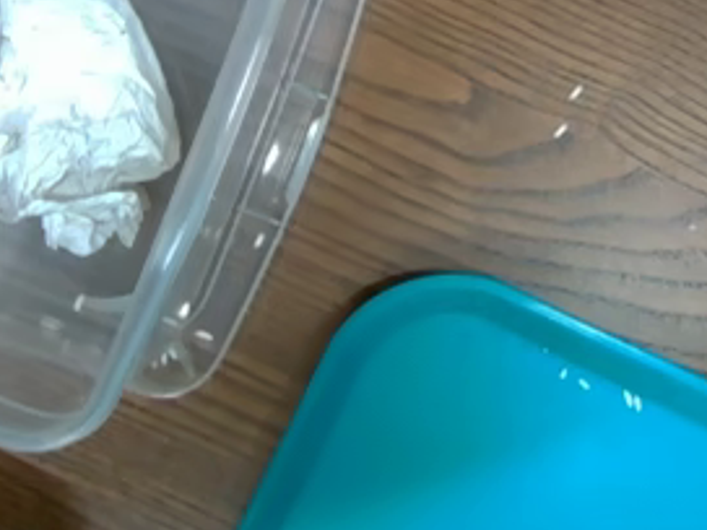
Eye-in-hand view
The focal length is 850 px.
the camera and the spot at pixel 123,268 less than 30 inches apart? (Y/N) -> Y
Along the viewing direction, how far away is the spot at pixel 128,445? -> 12.3 inches
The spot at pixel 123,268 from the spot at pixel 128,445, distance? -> 2.5 inches
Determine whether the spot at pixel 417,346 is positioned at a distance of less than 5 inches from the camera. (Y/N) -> N
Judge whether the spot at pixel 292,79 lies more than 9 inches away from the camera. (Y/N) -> Y
